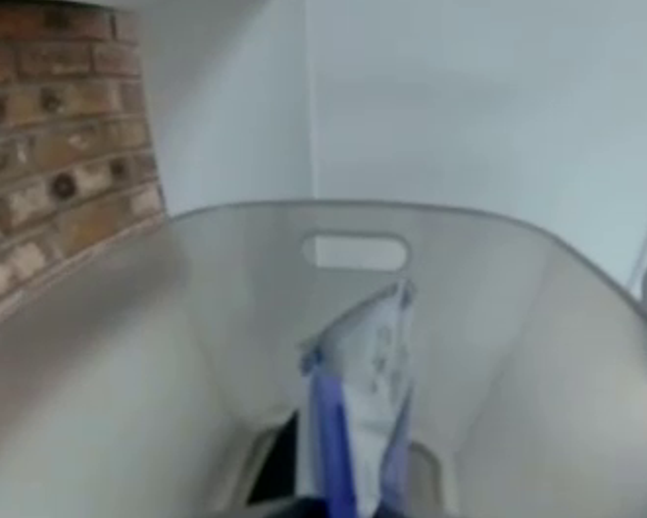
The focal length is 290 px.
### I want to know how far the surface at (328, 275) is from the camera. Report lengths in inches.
9.1 inches.

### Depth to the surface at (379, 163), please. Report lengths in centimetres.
37.3 centimetres.

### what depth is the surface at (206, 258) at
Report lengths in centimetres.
22.8 centimetres.

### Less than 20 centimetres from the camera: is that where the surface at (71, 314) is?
Yes.

